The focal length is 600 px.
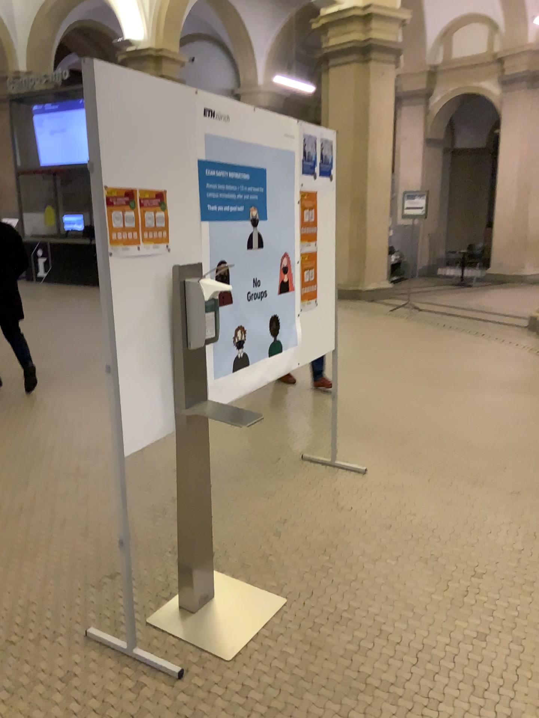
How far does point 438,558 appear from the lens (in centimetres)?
264

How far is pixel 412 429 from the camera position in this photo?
4215mm

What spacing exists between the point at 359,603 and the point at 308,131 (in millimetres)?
2168

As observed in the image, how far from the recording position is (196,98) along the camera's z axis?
2096 millimetres

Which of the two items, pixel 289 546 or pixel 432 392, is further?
pixel 432 392

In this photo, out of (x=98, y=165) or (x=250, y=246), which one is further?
(x=250, y=246)

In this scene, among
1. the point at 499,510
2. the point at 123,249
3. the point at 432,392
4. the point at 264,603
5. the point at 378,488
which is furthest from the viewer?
the point at 432,392

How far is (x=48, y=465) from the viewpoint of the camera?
3.67m

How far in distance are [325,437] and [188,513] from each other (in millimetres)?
1930

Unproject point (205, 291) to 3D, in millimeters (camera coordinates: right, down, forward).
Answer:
(-218, -205, 2053)

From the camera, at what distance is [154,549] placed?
272 centimetres

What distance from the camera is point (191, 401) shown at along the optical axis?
2145mm

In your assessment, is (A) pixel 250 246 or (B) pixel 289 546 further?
(B) pixel 289 546

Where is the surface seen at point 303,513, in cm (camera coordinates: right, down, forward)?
(18, 83, 306)

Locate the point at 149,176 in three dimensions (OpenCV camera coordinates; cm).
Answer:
(-39, -57, 193)

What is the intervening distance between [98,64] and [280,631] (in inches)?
78.4

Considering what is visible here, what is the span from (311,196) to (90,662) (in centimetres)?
226

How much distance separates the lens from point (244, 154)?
244 cm

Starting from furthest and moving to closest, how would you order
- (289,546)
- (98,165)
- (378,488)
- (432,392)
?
(432,392) → (378,488) → (289,546) → (98,165)

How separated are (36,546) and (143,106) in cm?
202

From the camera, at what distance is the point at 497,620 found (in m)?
2.25

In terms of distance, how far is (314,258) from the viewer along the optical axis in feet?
10.3

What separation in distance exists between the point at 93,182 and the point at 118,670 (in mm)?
1596
